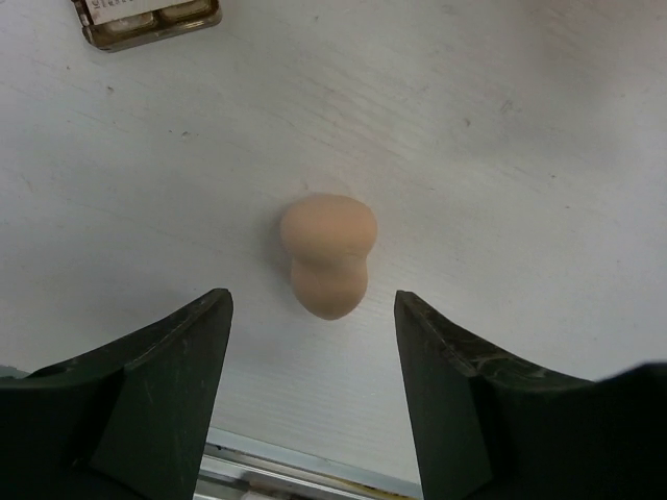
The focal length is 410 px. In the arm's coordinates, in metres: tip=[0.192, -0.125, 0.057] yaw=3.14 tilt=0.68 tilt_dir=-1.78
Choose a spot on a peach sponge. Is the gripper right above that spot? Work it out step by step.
Peach sponge: pixel (326, 255)
Going straight down, the gripper lands at: (306, 286)
Offset right in the image ≈ 0.008 m
Offset up in the image ≈ 0.014 m
Image right, in the arm's axes = (cos(yaw), sin(yaw)) = (cos(3.14), sin(3.14)) = (-1.000, 0.002)
Image up, in the arm's axes = (-sin(yaw), cos(yaw)) = (-0.002, -1.000)
Move = offset right · image right + offset up · image up = 0.008 · (-1.000, 0.002) + 0.014 · (-0.002, -1.000) = (-0.008, -0.014) m
Target = tip + move = (0.192, -0.125) + (-0.008, -0.014) = (0.184, -0.139) m
Length of the move = √((-0.008)² + (-0.014)²) = 0.016 m
Lined up (within 0.02 m)? 0.016 < 0.02, so yes
